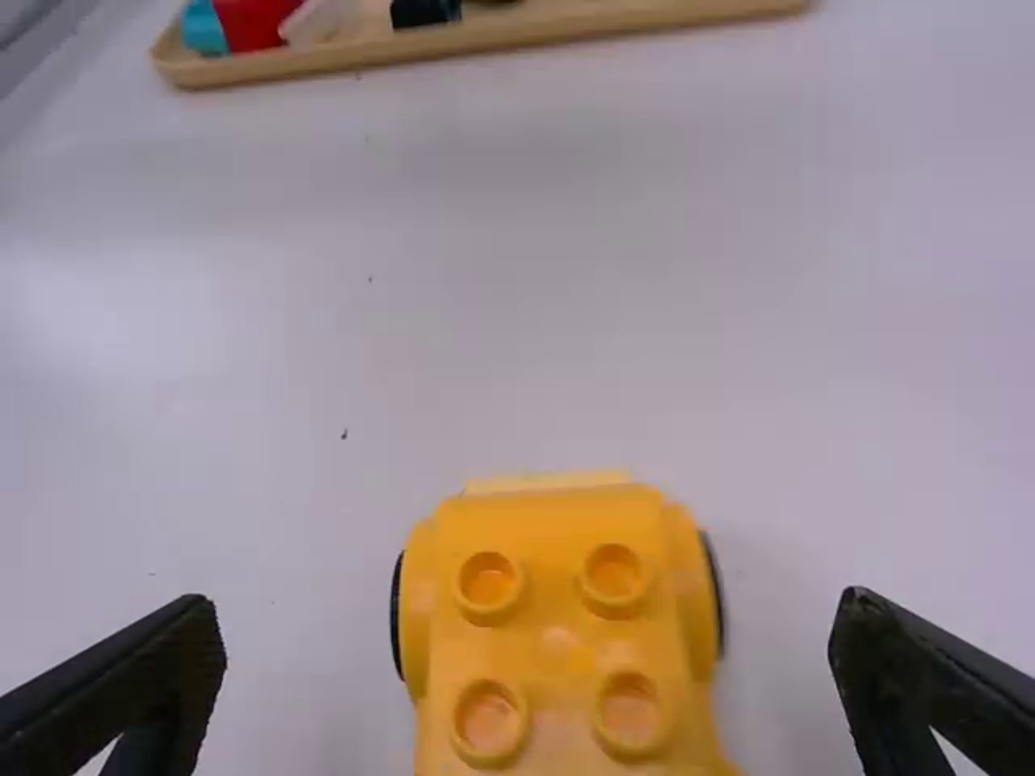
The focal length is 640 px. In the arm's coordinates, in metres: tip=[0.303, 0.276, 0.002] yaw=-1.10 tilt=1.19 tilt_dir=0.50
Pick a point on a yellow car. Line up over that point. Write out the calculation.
Yellow car: at (558, 657)
Spot straight below the gripper: (524, 627)
Gap right in the picture ≈ 0.006 m
Gap up in the picture ≈ -0.009 m
Picture right, in the arm's axes = (cos(yaw), sin(yaw)) = (cos(-1.10), sin(-1.10)) = (0.454, -0.891)
Picture up, in the arm's axes = (-sin(yaw), cos(yaw)) = (0.891, 0.454)
Move = gap right · picture right + gap up · picture up = 0.006 · (0.454, -0.891) + (-0.009) · (0.891, 0.454) = (-0.005, -0.009) m
New position = tip + move = (0.303, 0.276) + (-0.005, -0.009) = (0.298, 0.267) m
Distance to move = √((-0.005)² + (-0.009)²) = 0.010 m
Lined up already (within 0.02 m)? 0.010 < 0.02, so yes
